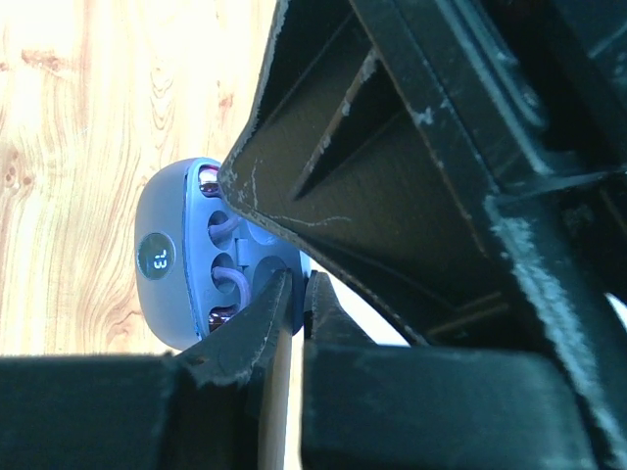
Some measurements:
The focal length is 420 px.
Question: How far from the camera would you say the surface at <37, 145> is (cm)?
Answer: 30.0

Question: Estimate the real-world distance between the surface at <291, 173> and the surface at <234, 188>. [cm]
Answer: 2.6

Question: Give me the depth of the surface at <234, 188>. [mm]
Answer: 118

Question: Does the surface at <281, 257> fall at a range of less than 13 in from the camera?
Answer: yep

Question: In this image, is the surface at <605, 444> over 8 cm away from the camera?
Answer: nope

